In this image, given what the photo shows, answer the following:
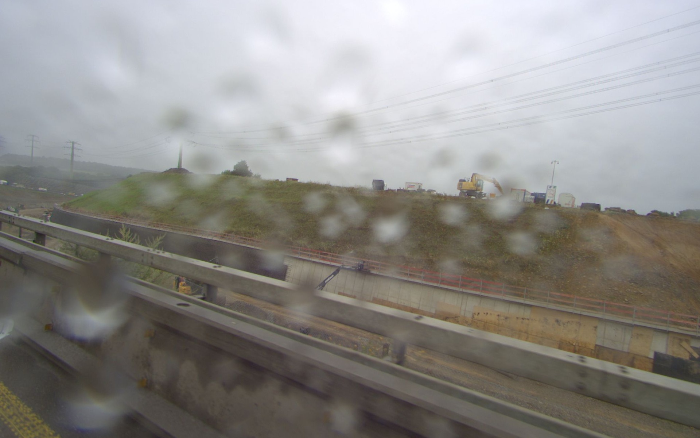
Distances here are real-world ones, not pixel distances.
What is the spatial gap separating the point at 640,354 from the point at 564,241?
573 inches

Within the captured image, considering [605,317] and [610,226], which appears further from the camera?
[610,226]

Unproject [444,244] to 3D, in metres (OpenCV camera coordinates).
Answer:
(11.63, 1.92, 44.83)

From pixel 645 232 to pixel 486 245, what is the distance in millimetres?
20738

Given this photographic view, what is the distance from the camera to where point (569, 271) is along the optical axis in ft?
118

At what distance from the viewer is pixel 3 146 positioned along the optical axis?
13.1 metres

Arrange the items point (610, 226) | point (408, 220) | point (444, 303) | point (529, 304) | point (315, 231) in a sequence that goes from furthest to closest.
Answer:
point (315, 231)
point (408, 220)
point (610, 226)
point (444, 303)
point (529, 304)

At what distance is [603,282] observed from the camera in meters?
34.0

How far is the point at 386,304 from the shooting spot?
40485mm

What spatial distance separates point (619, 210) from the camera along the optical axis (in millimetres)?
47704

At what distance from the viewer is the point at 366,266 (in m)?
42.4

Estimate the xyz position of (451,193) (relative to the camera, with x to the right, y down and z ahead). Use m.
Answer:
(16.15, -5.46, 58.14)

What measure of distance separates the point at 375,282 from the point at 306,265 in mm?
10947

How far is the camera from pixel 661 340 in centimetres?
2768

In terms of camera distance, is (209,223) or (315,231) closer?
(315,231)

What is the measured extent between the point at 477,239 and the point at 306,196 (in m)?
35.3

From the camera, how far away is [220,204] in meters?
78.9

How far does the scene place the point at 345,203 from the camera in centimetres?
6100

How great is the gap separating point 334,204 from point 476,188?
927 inches

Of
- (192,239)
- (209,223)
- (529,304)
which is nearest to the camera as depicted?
(529,304)

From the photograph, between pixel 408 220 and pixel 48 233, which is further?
pixel 408 220

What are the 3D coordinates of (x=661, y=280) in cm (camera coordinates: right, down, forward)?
(2827, 450, 3277)

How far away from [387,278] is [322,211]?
77.0ft
